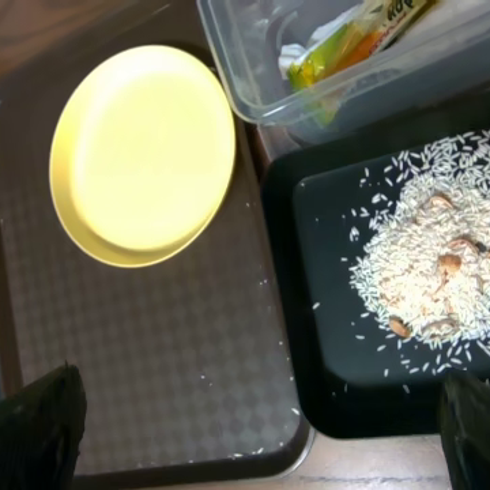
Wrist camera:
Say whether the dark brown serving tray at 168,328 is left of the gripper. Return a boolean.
True
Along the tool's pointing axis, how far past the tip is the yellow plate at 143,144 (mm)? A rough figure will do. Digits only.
311
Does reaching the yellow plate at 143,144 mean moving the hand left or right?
left
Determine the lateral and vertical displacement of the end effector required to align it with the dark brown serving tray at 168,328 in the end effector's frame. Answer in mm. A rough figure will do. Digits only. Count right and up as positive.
(-74, -145)
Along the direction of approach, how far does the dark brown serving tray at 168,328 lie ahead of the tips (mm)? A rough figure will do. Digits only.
231
